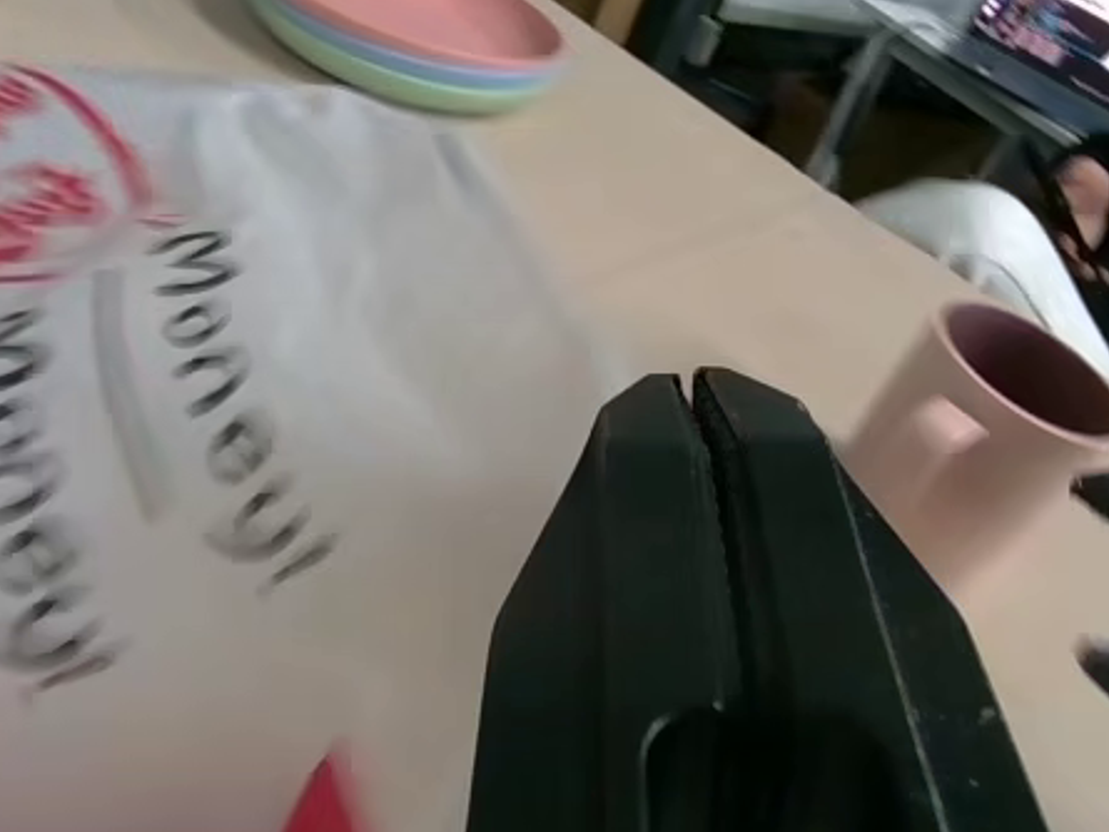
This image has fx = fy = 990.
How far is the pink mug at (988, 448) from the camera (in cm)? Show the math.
Actual size: about 6.7 cm
Opposite edges: (903, 363), (1044, 504)
Size in pixels = sqrt((1044 - 903)^2 + (504 - 363)^2) = 199 px
Depth = focal length * actual size / size in pixels = 990 * 6.7 / 199 = 33.3 cm
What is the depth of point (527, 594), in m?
0.069
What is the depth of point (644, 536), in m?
0.067
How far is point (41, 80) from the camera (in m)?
0.262
